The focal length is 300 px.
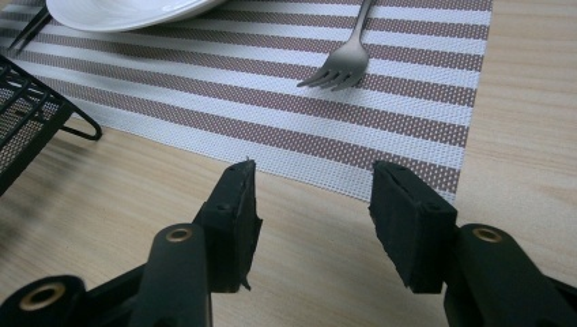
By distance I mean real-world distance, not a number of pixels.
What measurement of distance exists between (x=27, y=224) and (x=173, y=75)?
121 mm

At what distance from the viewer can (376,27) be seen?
0.578ft

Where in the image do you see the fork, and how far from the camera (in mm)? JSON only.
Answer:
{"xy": [344, 61], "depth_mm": 164}

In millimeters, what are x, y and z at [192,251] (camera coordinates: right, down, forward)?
(-20, 18, 61)

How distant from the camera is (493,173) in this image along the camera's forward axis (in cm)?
12.1

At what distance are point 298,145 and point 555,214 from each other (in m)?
0.106

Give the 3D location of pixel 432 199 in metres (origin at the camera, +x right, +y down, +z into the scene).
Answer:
(0.035, 0.009, 0.071)

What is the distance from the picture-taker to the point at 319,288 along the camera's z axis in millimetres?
116

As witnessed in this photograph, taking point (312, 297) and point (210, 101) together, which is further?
point (210, 101)

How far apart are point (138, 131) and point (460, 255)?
0.179 meters

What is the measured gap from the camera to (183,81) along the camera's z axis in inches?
7.61

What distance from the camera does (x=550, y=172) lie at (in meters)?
0.117

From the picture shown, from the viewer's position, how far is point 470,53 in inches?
5.97

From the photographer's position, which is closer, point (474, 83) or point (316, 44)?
point (474, 83)

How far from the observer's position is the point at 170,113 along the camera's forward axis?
181 millimetres

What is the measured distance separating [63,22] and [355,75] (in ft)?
0.631

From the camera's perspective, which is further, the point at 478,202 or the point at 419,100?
the point at 419,100

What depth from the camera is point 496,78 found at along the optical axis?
0.465ft
